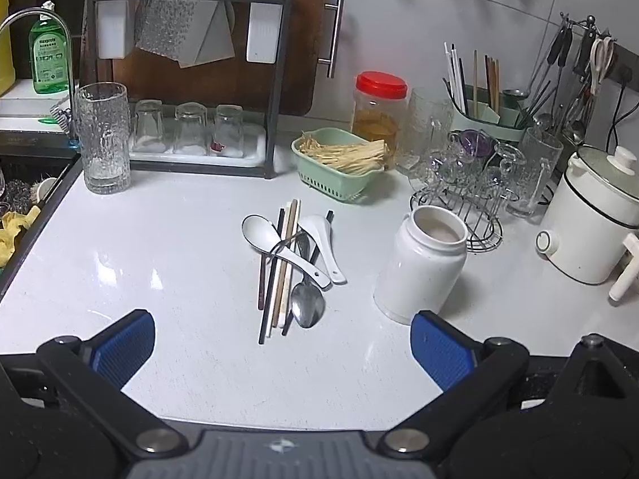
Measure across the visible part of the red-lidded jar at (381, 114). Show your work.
Real span: about 9.0 cm
Edges: (353, 112), (402, 117)
Span in pixels = sqrt((402 - 353)^2 + (117 - 112)^2) = 49 px
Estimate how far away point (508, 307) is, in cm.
52.9
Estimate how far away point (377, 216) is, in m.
0.665
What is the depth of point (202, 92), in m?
0.711
